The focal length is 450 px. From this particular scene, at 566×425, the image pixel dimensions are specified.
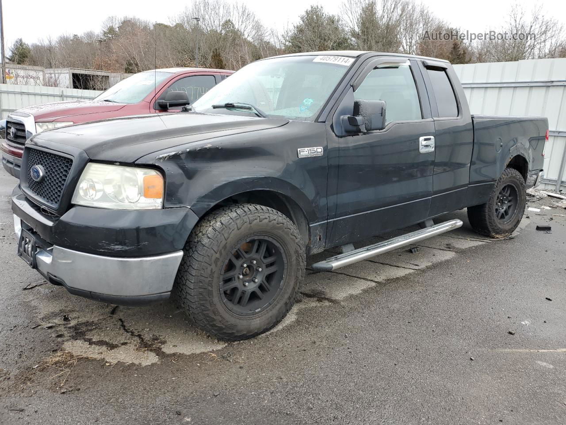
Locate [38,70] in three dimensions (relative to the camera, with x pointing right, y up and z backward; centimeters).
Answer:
(-1926, 1117, -3566)

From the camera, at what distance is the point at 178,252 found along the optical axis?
2.48 metres

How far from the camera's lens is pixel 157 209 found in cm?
242

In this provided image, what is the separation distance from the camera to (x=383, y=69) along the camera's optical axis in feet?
12.5

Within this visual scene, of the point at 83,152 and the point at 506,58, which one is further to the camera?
the point at 506,58

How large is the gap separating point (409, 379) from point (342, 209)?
4.21 ft

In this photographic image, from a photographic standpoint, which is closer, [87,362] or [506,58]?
[87,362]

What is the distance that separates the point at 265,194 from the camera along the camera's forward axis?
2.99 m

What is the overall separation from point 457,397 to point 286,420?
0.94 metres

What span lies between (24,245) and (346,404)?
85.8 inches

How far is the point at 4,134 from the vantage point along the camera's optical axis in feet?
24.7

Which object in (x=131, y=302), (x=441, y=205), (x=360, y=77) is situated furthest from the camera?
(x=441, y=205)

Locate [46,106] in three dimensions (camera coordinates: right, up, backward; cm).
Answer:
(-342, 153, -655)

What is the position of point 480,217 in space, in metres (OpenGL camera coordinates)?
(2.29, -0.06, -5.23)

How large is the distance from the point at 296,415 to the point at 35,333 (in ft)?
5.87

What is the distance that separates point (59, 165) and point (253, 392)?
1713mm

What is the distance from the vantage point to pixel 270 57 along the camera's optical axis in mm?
4246

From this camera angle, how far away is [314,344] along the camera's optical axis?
290cm

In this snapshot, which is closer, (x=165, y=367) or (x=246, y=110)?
(x=165, y=367)

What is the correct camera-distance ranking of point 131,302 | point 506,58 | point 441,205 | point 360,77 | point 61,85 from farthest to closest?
1. point 61,85
2. point 506,58
3. point 441,205
4. point 360,77
5. point 131,302

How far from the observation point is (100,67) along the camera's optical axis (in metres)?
38.7

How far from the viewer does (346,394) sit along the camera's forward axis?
240 cm

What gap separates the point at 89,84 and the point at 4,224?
2975 centimetres
